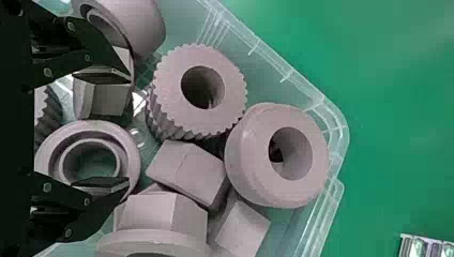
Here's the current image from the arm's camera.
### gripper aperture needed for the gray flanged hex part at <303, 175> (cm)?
10.1

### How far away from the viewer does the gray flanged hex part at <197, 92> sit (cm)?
30.6

